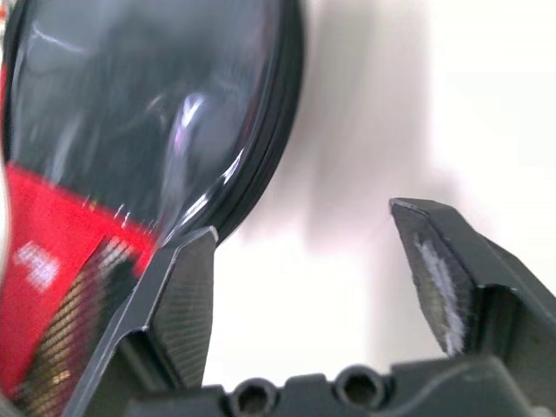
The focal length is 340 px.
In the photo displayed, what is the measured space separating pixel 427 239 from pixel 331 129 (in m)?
0.066

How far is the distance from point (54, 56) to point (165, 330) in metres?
0.154

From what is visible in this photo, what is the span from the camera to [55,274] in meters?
0.139

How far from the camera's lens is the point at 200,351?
0.255 feet

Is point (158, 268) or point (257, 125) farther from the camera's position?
point (257, 125)

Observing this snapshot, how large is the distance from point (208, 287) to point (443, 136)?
3.62 inches

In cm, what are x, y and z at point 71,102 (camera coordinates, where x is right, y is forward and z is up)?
(-9.1, 15.2, 4.7)

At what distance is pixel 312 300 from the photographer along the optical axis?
0.132 metres

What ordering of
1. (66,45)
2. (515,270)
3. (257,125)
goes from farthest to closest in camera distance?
(66,45)
(257,125)
(515,270)

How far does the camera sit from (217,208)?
0.387 ft

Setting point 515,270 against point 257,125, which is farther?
point 257,125

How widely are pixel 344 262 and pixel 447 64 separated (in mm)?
79

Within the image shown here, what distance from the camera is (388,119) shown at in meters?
0.124

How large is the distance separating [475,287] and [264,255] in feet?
0.288

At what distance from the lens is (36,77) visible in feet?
0.528

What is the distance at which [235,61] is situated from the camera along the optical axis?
120 mm

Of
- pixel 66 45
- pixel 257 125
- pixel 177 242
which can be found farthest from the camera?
pixel 66 45

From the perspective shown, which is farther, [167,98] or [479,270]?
[167,98]

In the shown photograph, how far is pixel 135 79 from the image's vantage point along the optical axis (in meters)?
0.138

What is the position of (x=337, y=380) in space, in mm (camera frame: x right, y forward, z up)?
(11, 60, -31)

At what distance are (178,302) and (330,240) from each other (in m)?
0.072

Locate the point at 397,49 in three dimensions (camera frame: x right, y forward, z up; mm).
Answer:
(45, 123, 58)

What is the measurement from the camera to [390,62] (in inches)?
4.88
